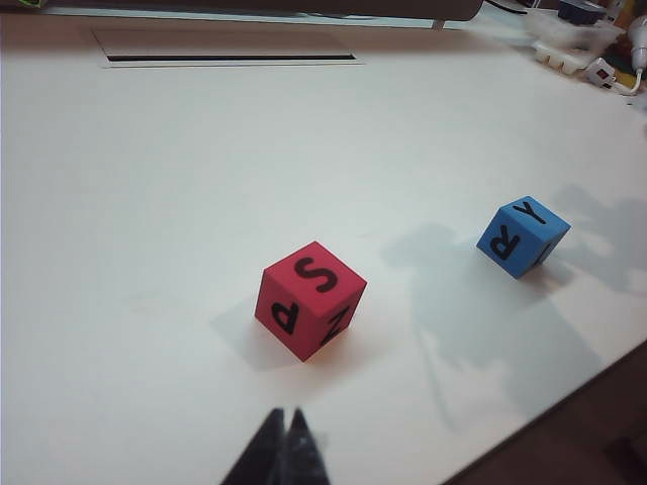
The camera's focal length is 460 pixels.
| lens-to-blue block at column 523, row 235 distance (centimetres) | 42.6 |
| lens-to-red block at column 310, row 299 distance (centimetres) | 30.0 |
| lens-to-surface at column 33, row 151 distance (centimetres) | 42.1 |
